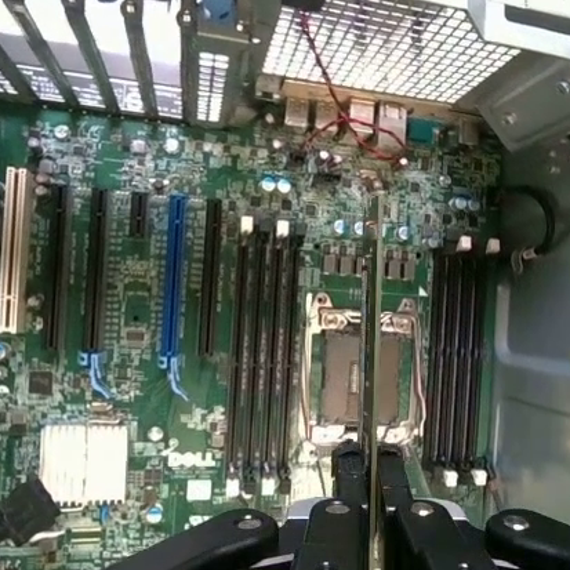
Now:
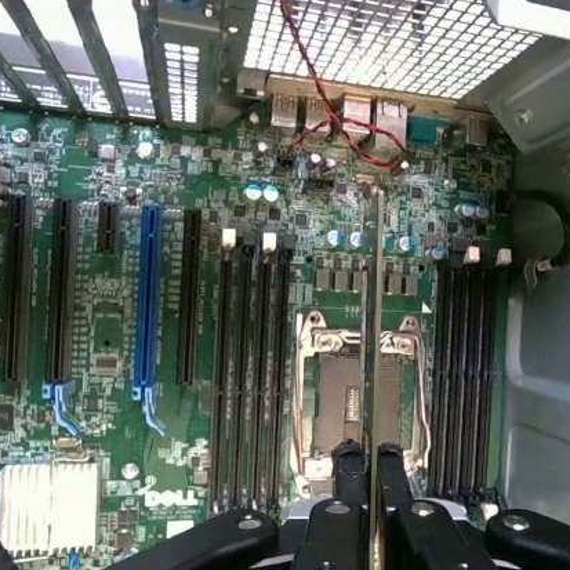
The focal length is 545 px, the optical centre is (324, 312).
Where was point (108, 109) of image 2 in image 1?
[139, 109]
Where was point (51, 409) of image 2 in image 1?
[86, 376]
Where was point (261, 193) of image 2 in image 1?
[275, 186]
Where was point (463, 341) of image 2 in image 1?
[455, 322]
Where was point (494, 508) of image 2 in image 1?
[484, 474]
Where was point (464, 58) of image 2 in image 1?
[457, 67]
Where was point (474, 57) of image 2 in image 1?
[465, 66]
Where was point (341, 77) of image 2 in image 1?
[348, 83]
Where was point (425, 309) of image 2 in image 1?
[422, 293]
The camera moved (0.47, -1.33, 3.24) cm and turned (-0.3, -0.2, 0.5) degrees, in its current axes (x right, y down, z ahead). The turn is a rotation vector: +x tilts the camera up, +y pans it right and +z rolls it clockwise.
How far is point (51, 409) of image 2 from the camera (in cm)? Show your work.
Same point in image 1: (86, 376)
Lens distortion: small
Corrected for the turn = (86, 376) rotated by (0.3, 0.2, -0.5) degrees = (89, 375)
Parallax in x = 89 − 51 = 38 px
Pixels from centre = 89 − 324 = -235 px
Depth = (focal length × move right − pixels from centre × move ahead) ÷ parallax = (545 × 0.47 − (-235) × 3.24) ÷ 38 = (256.15 − (-761.4)) ÷ 38 = 1017.55 ÷ 38 = 26.8 cm
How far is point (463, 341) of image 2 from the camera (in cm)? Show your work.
Same point in image 1: (455, 322)
Lens distortion: small
Corrected for the turn = (455, 322) rotated by (0.3, 0.2, -0.5) degrees = (457, 318)
Parallax in y = 318 − 341 = -23 px
Pixels from centre = 318 − 312 = 6 px
Depth = (focal length × move down − pixels from centre × move ahead) ÷ parallax = (545 × (-1.33) − 6 × 3.24) ÷ (-23) = (-724.85 − 19.44) ÷ (-23) = -744.29 ÷ (-23) = 32.4 cm
